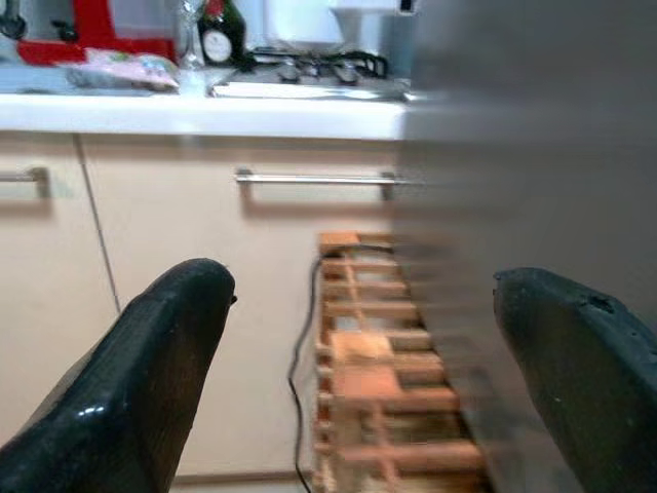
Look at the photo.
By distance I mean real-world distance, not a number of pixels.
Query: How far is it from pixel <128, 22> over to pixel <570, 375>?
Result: about 93.5 cm
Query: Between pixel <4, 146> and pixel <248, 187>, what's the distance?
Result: about 29.2 cm
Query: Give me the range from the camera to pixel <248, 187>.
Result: about 53.5 cm
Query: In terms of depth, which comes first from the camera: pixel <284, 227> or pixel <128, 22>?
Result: pixel <284, 227>
